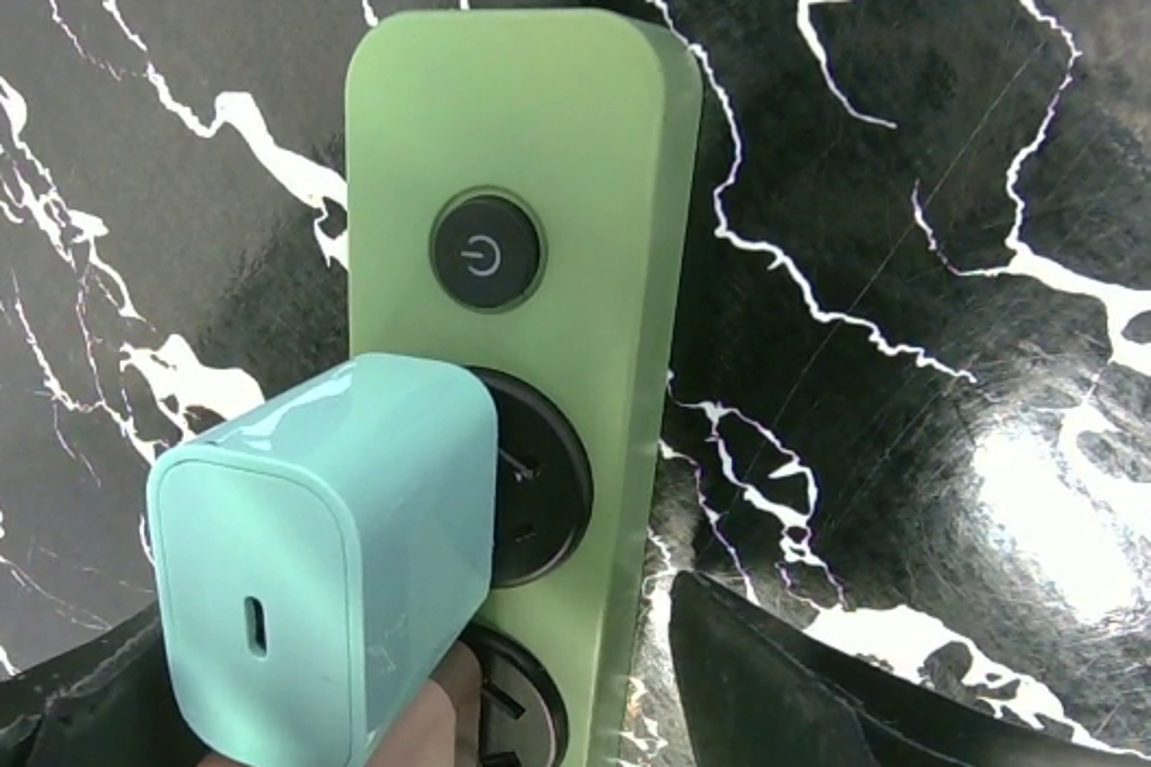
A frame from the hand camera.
### Sweeping the socket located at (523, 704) farther from the teal plug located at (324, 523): fingers go on which side of the socket, right or left, in the camera view?
left

### With y pointing up, when moving the mouse from the socket to the teal plug, is the vertical offset positive or negative?
positive

### Suppose the robot picks up the teal plug, then the socket. Which way does its hand move between the picks, left or right?
right

### If your eyes travel up the frame, which of the teal plug or the round power button located at (488, 254) is the final one they meet?
the round power button

### Reading the photo as a north-up map, which of the socket or the round power button located at (488, 254) would you reach first when walking in from its southern edge?
the socket

